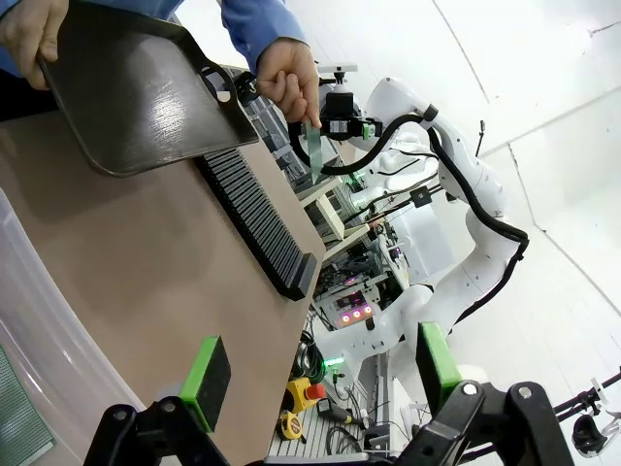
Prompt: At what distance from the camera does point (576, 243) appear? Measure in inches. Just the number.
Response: 135.1

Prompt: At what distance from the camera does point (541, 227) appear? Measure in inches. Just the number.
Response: 163.4

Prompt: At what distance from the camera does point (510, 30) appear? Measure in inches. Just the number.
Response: 127.7

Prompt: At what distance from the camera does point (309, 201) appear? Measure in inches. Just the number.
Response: 84.8

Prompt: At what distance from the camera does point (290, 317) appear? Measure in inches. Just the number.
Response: 29.3

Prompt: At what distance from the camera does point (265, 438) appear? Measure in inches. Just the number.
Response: 19.3

